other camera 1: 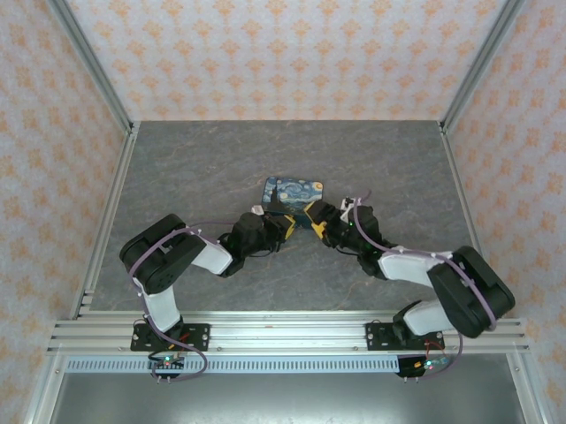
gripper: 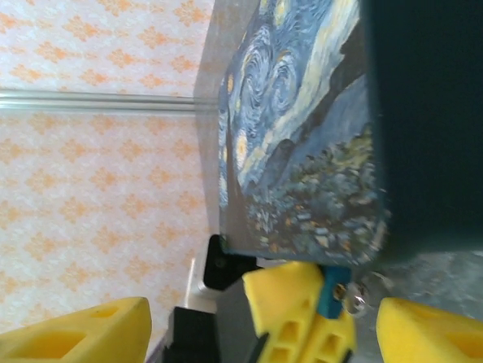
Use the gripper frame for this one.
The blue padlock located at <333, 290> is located 5.7 cm from the end effector's fingertips.
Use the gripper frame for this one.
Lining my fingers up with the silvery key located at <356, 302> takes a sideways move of 3.8 cm right.
